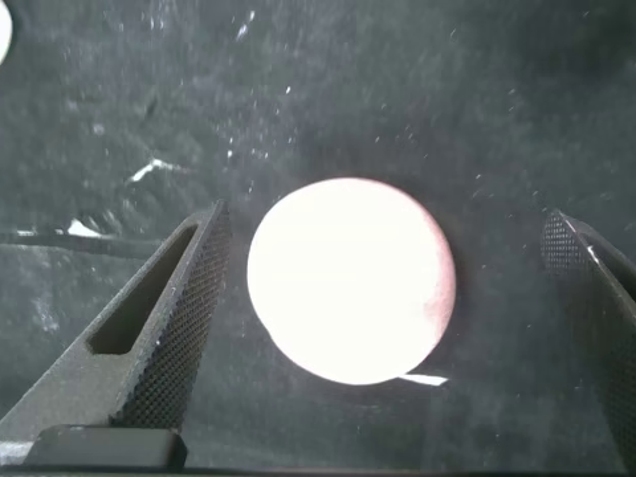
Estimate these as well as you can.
> What's the minimum gripper opening that fits around the pink ball at (350, 281) (cm)? Round it.
6 cm
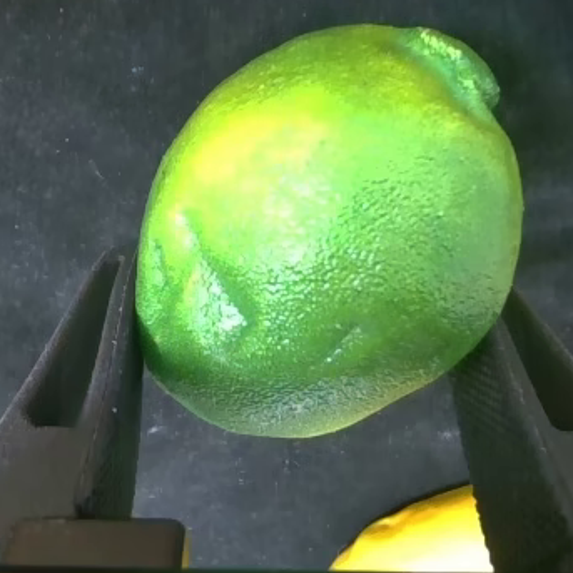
> What's the minimum gripper opening that fits around the lime at (326, 231) (cm)? Round it.
6 cm
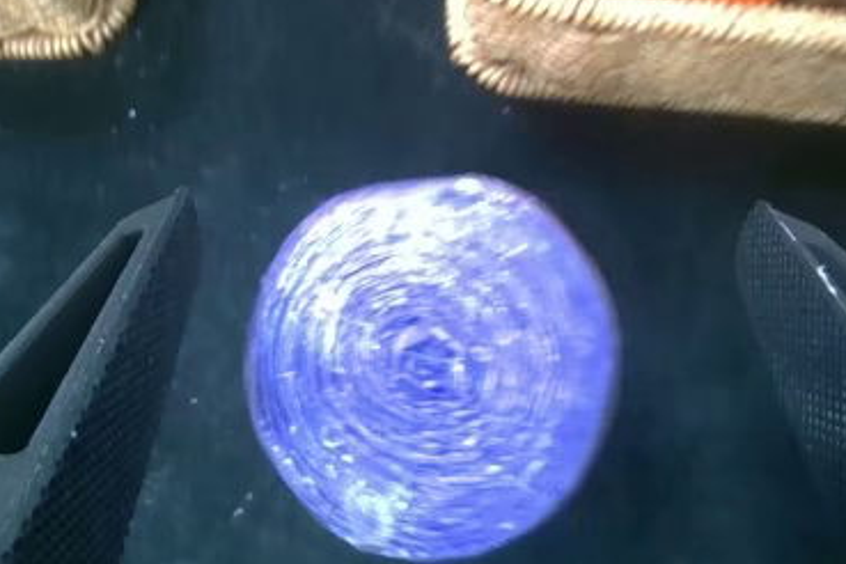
> What's the minimum gripper opening that fits around the lid at (429, 365) (cm)? Round it.
6 cm
